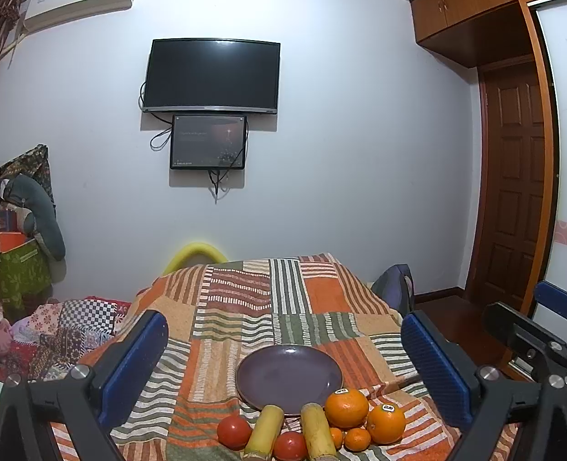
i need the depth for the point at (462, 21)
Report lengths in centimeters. 112
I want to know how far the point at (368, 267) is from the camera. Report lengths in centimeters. 184
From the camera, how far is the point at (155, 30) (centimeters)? 120
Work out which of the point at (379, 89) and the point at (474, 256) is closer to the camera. point at (379, 89)
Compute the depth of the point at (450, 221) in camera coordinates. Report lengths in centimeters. 197
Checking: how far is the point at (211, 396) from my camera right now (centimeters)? 41
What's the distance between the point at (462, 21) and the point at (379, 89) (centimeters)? 79
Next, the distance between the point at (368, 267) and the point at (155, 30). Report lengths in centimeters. 204
